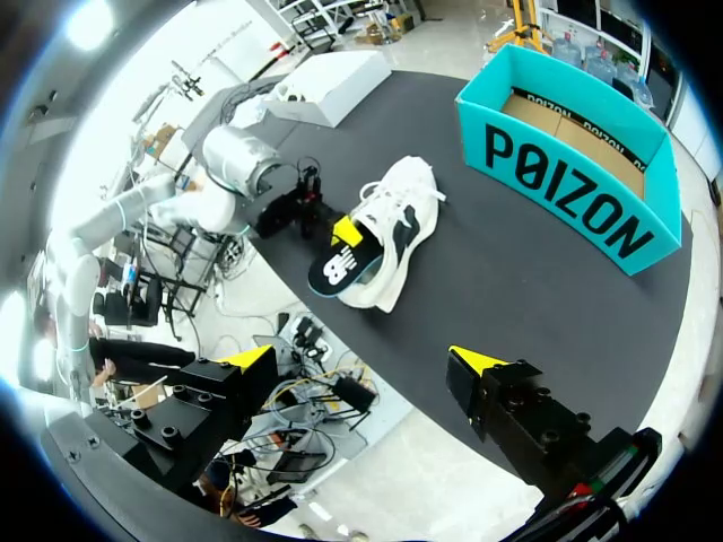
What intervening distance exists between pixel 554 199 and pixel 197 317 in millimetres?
2598

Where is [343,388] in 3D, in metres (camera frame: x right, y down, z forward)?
(-0.091, 0.584, 1.033)

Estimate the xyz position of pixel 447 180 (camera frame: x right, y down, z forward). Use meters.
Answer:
(0.160, -0.163, 0.412)

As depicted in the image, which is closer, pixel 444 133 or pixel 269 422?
pixel 444 133

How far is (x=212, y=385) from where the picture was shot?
0.062m

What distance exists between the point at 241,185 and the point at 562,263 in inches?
21.39

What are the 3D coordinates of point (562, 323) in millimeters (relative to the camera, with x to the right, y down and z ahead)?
(310, 89, 269)

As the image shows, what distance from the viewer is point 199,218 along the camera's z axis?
38.8 centimetres

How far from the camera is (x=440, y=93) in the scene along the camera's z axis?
48.1cm

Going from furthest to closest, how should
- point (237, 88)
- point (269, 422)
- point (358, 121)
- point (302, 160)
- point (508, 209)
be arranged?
point (237, 88) → point (269, 422) → point (302, 160) → point (358, 121) → point (508, 209)

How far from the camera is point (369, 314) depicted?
0.408 meters

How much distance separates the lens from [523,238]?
0.329m

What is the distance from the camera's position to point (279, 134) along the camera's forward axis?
0.708 meters

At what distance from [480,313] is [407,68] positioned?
2.489 m

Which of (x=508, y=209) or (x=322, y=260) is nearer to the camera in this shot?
(x=322, y=260)

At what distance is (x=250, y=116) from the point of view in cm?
84.6

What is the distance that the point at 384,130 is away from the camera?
0.512 meters

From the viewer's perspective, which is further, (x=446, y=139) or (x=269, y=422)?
(x=269, y=422)

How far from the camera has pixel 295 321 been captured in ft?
4.052

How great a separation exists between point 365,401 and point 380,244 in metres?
0.922

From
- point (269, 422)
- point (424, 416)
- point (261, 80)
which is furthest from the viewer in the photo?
point (261, 80)

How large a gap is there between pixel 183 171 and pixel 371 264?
510.3cm

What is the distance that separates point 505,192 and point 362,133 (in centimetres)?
37.3
